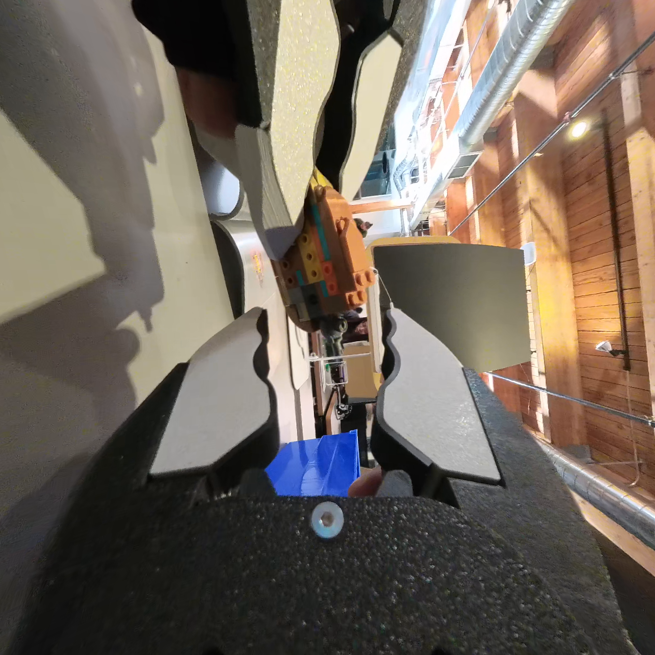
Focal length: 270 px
is point column 297, row 489 closer than 10cm to the camera
True or false?
Answer:
false
Work out how far point column 323, row 48 is from the camera's viewpoint.
Answer:
Depth: 8.9cm.
Compute the depth of point column 628, row 116 in camera coordinates.
Answer:
Looks like 202.3cm.
Would point column 202, row 297 be farther from the viewpoint than point column 537, row 206? True or false?
Answer:
false
Please give distance of point column 323, row 48 from point column 559, row 165.
Answer:
Somewhere around 444.4cm.
